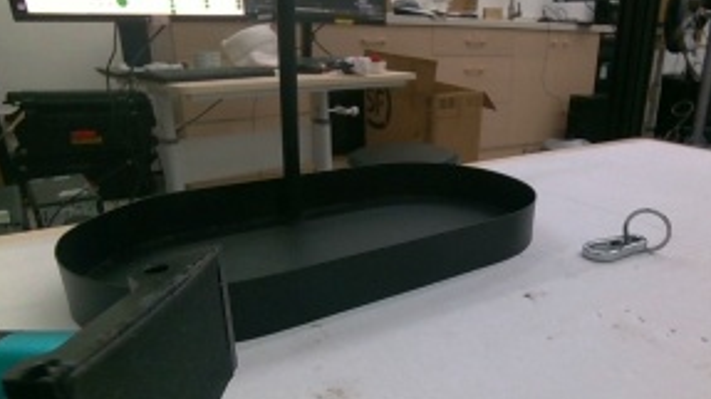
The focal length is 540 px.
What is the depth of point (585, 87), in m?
3.58
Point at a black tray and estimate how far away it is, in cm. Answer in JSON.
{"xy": [333, 239], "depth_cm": 37.0}
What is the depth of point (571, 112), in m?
3.46
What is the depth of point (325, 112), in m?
1.96
